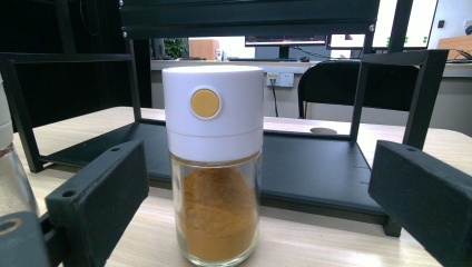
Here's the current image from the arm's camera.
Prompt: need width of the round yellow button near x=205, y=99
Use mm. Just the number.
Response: 16

